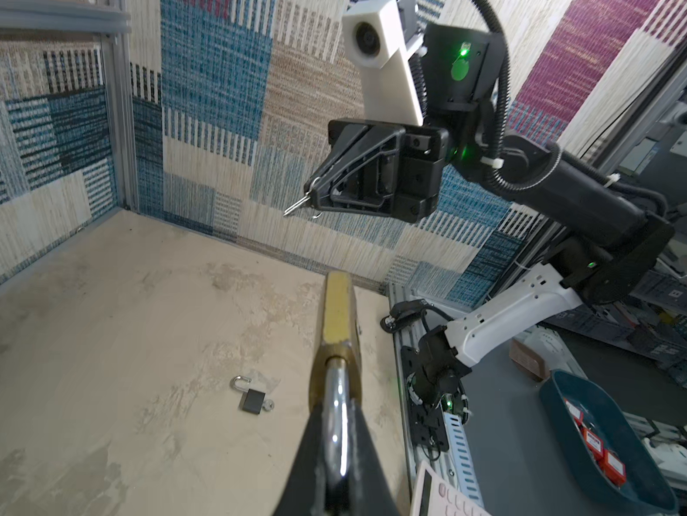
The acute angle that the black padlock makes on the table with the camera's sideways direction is 23 degrees.
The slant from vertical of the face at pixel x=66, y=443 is 90 degrees.
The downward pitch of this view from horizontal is 34 degrees.
